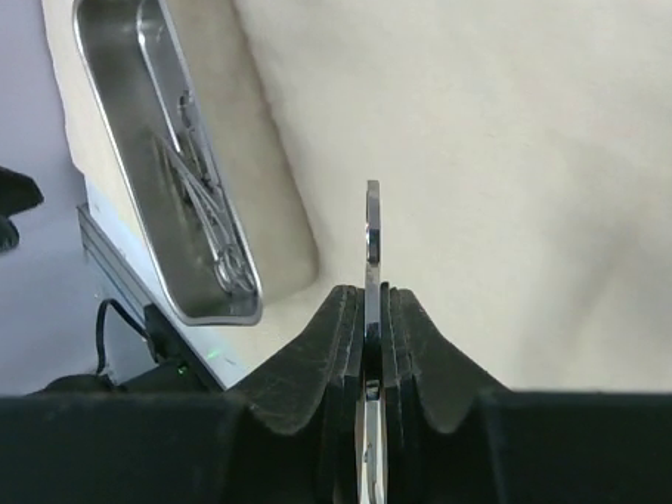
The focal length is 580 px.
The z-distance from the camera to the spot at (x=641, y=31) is 16 cm.
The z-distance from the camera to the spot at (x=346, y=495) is 8 cm.
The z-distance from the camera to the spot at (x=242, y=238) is 31 cm.
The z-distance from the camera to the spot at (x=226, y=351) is 50 cm.
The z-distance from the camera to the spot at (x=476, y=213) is 23 cm.
